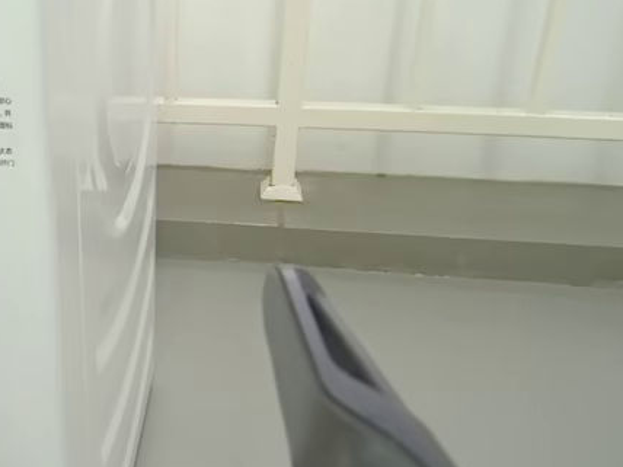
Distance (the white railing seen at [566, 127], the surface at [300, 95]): 42 centimeters
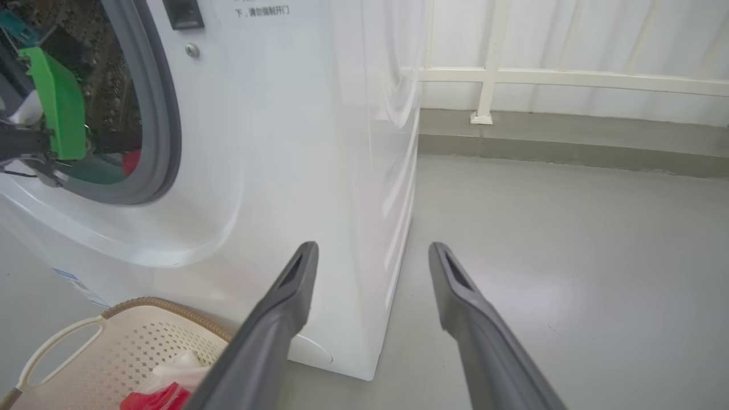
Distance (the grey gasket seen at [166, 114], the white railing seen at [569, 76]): 99 centimeters
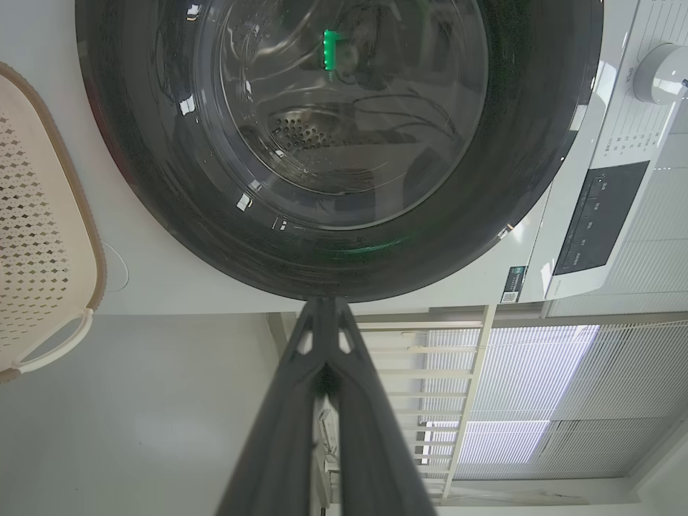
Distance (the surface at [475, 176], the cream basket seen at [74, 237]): 48 centimeters
